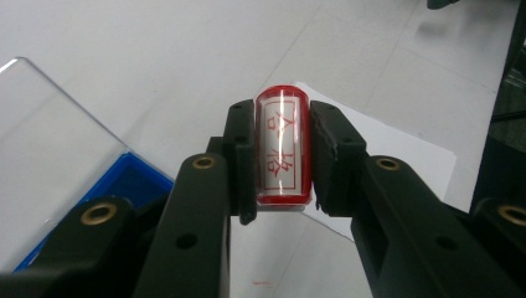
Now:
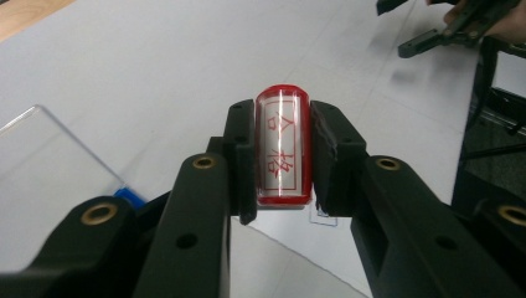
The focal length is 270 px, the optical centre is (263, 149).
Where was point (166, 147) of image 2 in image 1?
[171, 108]
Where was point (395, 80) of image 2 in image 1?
[422, 33]
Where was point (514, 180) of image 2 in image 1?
out of view
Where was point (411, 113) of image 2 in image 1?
[439, 70]
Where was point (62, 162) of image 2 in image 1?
[60, 125]
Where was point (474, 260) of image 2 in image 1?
on the gripper
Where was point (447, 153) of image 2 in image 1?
[477, 114]
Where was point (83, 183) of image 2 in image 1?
[85, 147]
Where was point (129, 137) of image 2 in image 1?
[131, 97]
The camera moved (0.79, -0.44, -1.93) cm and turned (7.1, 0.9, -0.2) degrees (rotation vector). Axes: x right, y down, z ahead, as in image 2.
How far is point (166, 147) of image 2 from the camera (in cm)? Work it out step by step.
In image 1: (171, 108)
Lens distortion: small
With the camera's turn undone = (171, 108) rotated by (-7.1, -0.9, 0.2) degrees = (167, 141)
Disparity in y = 141 - 147 = -6 px, too small to triangulate
Depth ~ 25.4 cm
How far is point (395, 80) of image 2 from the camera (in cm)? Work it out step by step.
In image 1: (422, 33)
Lens distortion: small
With the camera's turn undone = (422, 33) rotated by (-7.1, -0.9, 0.2) degrees = (410, 72)
Disparity in x = 410 - 395 = 15 px
Pixels from centre = 410 - 263 = 147 px
Depth = (focal length * move right - pixels from centre * move ahead) / disparity = (270 * 0.79 - 147 * (-1.93)) / 15 = (213.3 - (-283.71)) / 15 = 497.01 / 15 = 33.1 cm
